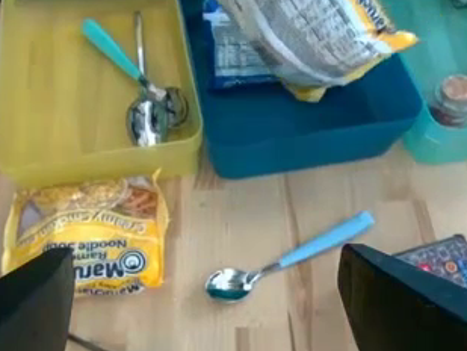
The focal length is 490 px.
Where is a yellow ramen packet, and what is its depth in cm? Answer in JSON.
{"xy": [102, 217], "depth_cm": 41.0}
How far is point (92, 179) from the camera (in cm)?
43.7
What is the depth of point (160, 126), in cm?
49.6
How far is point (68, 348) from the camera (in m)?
0.400
